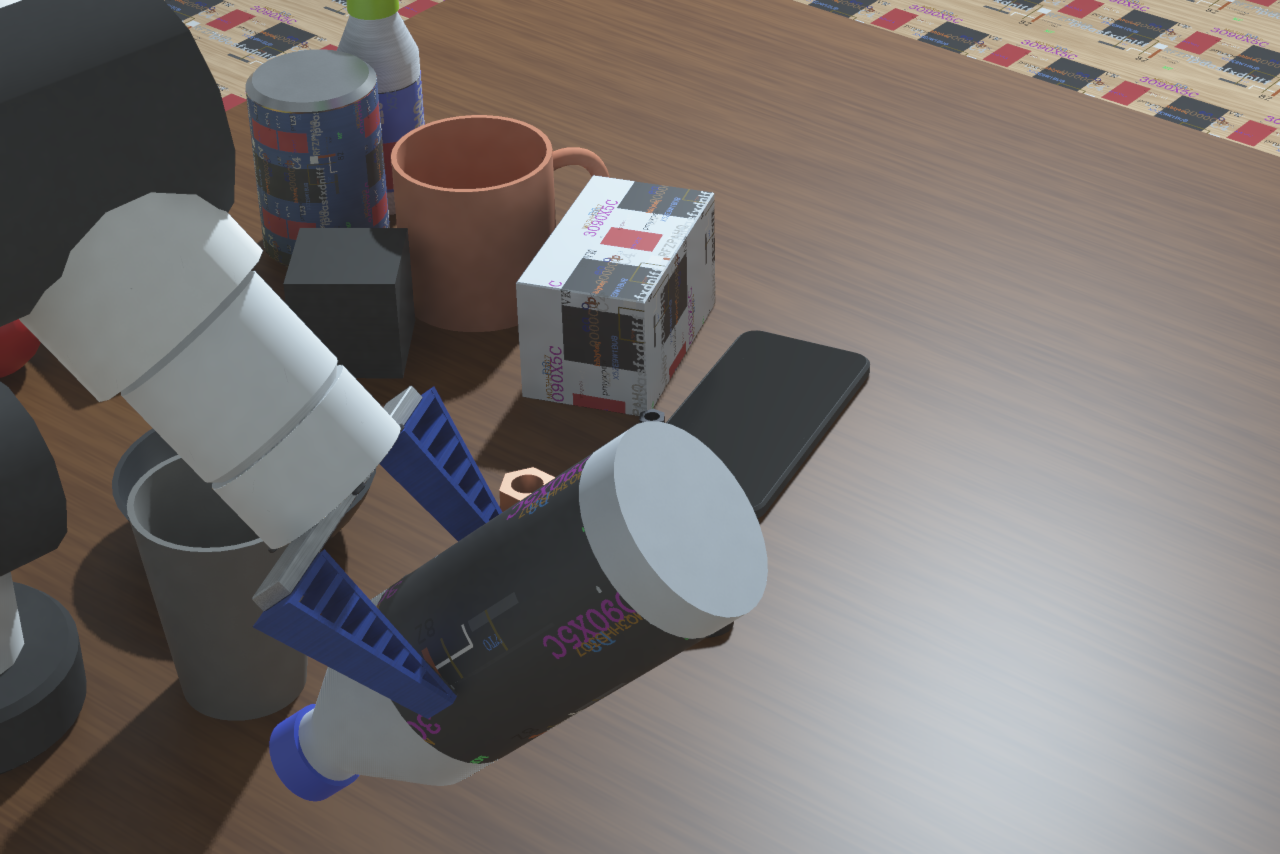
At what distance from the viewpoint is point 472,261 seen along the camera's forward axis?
4.946 feet

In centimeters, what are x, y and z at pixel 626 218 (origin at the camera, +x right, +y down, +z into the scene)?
(-0.7, -11.2, 148.9)

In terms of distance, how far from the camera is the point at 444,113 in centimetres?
175.2

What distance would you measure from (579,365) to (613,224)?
0.278 feet

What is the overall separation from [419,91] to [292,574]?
2.734 ft

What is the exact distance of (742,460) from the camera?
55.45 inches

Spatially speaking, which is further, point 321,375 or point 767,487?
point 767,487

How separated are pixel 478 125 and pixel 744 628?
391 mm

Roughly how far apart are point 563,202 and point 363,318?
21.8 centimetres

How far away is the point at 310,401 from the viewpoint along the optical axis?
83.7 centimetres

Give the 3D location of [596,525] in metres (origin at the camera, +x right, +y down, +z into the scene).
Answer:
(-0.013, 0.029, 0.813)

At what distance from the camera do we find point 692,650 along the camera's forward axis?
129.4 cm

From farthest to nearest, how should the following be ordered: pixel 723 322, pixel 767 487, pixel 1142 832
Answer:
pixel 723 322 → pixel 767 487 → pixel 1142 832

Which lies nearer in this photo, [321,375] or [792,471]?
[321,375]

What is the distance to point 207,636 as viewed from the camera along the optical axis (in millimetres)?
1226

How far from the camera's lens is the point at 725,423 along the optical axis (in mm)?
1437

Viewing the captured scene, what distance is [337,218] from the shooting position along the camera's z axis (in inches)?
61.73

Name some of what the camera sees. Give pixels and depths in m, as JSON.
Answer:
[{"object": "cube", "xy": [355, 295], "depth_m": 1.467}, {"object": "cup", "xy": [211, 595], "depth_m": 1.208}]
